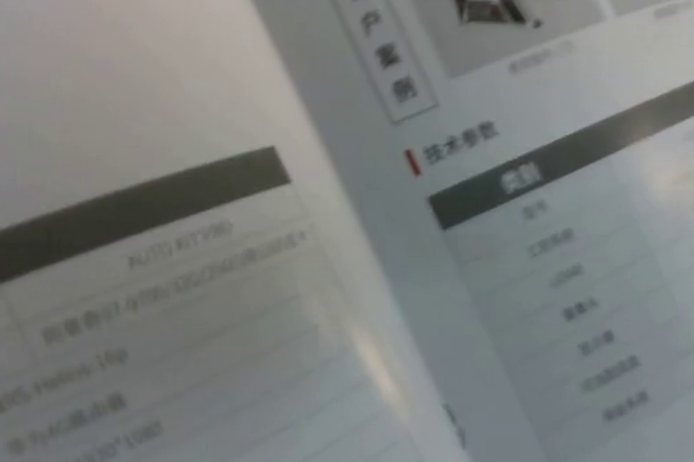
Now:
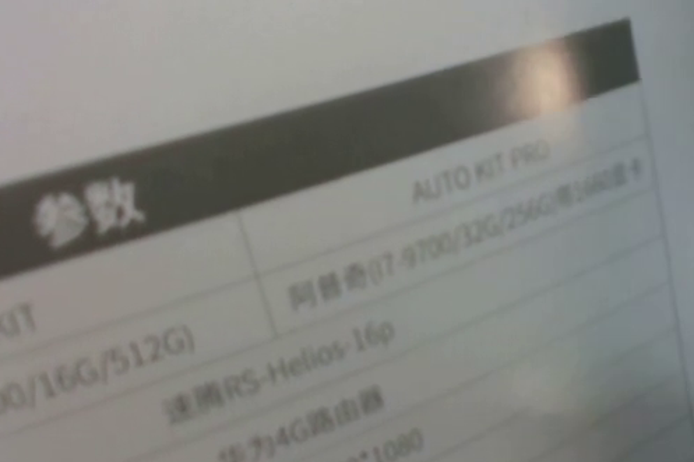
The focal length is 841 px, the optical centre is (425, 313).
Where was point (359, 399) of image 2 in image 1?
[107, 402]
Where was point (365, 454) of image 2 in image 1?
[118, 440]
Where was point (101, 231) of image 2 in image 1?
out of view
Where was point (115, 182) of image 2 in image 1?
out of view
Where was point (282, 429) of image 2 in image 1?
[50, 426]
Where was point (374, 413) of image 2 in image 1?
[120, 411]
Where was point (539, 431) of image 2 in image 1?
[244, 421]
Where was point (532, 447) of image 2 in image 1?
[240, 431]
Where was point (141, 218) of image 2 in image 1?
out of view
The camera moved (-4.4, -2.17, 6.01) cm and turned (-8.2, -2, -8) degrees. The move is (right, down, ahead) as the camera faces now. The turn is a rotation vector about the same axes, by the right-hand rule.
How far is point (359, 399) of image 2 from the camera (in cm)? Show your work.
Match in image 1: (107, 402)
Lens distortion: small
Without the rotation = (107, 402) rotated by (8.2, 2, 8) degrees = (140, 239)
Disparity in x = 140 − 359 = -219 px
Pixels from centre = 140 − 425 = -285 px
Depth = (focal length × move right − pixels from centre × move ahead) / disparity = (841 × (-4.4) − (-285) × 6.01) / (-219) = (-3700.4 − (-1712.85)) / (-219) = -1987.55 / (-219) = 9.1 cm
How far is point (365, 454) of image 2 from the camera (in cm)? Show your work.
Match in image 1: (118, 440)
Lens distortion: small
Without the rotation = (118, 440) rotated by (8.2, 2, 8) degrees = (147, 277)
Disparity in x = 147 − 365 = -218 px
Pixels from centre = 147 − 425 = -278 px
Depth = (focal length × move right − pixels from centre × move ahead) / disparity = (841 × (-4.4) − (-278) × 6.01) / (-218) = (-3700.4 − (-1670.78)) / (-218) = -2029.62 / (-218) = 9.3 cm
